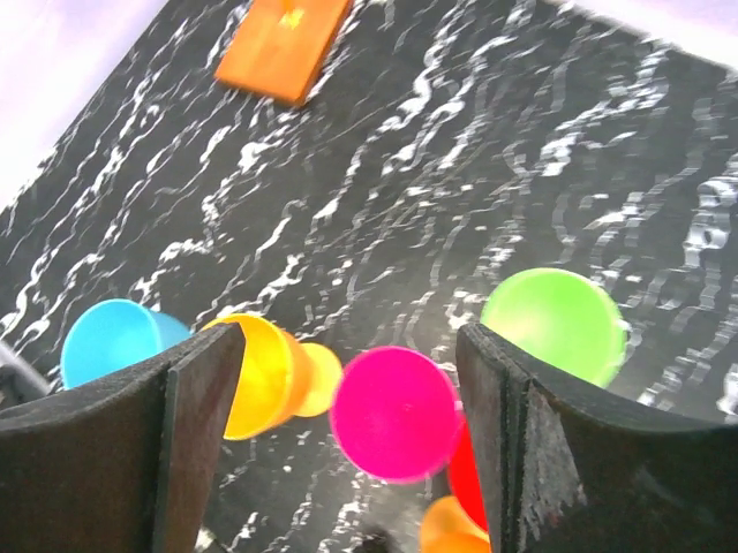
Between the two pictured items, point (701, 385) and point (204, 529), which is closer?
point (701, 385)

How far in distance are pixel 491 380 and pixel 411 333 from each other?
13.93 inches

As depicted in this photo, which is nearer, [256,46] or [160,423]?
[160,423]

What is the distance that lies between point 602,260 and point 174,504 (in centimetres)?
44.9

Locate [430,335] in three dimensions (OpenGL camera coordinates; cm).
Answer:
(6.1, -5.5, -45.9)

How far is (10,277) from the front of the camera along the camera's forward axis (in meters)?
0.56

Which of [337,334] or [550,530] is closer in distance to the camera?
[550,530]

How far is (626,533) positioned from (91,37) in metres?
0.77

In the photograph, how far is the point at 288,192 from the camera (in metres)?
0.52

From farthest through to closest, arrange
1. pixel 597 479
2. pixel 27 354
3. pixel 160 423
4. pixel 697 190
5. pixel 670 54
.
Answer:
pixel 27 354
pixel 670 54
pixel 697 190
pixel 160 423
pixel 597 479

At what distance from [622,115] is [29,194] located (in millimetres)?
727

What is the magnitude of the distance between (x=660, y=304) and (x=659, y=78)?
248 millimetres

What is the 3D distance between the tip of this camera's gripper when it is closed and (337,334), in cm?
32.9

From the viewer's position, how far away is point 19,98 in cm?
57.5

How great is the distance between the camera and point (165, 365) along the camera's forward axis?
10.0 cm

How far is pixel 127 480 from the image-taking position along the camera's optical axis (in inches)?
3.08

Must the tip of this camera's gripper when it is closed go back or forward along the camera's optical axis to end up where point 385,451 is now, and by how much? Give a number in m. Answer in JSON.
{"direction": "forward", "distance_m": 0.138}

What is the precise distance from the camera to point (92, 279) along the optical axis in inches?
21.32

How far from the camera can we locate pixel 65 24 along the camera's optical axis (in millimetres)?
570

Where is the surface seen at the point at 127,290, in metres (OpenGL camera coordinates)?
(-0.285, -0.012, -0.529)

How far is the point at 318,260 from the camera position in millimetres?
498

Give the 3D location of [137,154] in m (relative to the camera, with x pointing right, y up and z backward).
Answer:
(-0.295, 0.160, -0.573)

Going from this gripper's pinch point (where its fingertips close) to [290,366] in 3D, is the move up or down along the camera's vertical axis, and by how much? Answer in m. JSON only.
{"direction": "down", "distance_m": 0.041}

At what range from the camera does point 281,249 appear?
0.51 meters

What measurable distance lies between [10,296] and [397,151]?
1.661ft

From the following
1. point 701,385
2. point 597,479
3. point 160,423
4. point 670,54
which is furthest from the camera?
point 670,54

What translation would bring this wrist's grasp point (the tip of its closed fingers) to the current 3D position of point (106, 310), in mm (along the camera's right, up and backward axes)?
(-192, -6, -193)
